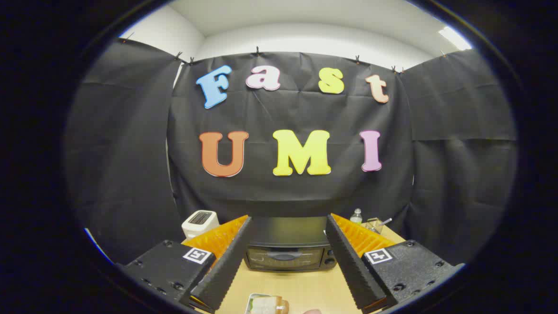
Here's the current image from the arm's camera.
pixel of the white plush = Not visible
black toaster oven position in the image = <288, 249>
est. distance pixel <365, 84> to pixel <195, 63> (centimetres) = 135.5
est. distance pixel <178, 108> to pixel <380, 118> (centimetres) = 140.1
